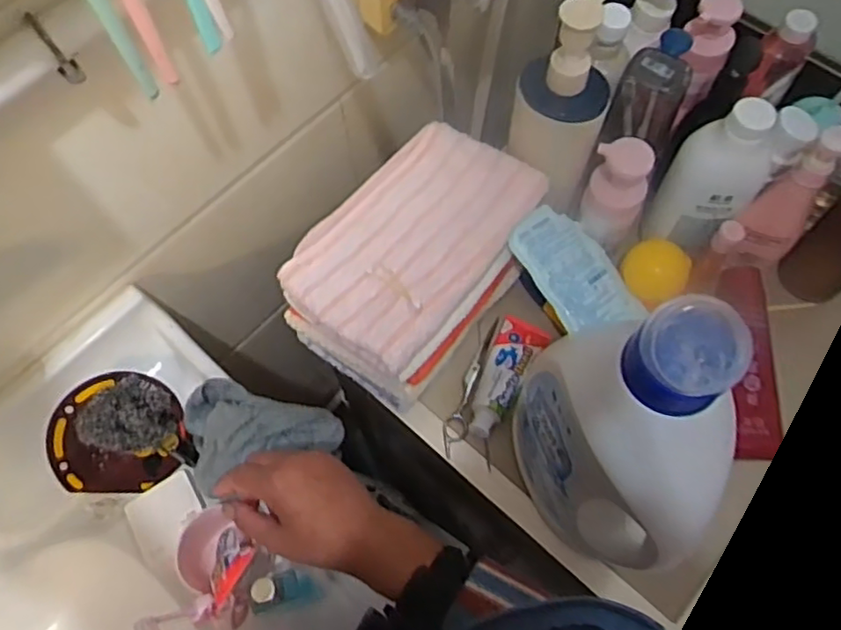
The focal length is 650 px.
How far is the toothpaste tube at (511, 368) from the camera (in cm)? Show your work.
Opposite edges: (538, 327), (470, 434)
Physical size ≈ 13.0 cm
Size in pixels = √((538 − 470)² + (434 − 327)²) = 127 px
Depth = focal length × physical size ÷ size in pixels = 650 × 13.0 ÷ 127 = 66.5 cm
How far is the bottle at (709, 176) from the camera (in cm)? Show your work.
Opposite edges: (774, 107), (644, 238)
Physical size ≈ 17.6 cm
Size in pixels = √((774 − 644)² + (238 − 107)²) = 185 px
Depth = focal length × physical size ÷ size in pixels = 650 × 17.6 ÷ 185 = 61.8 cm
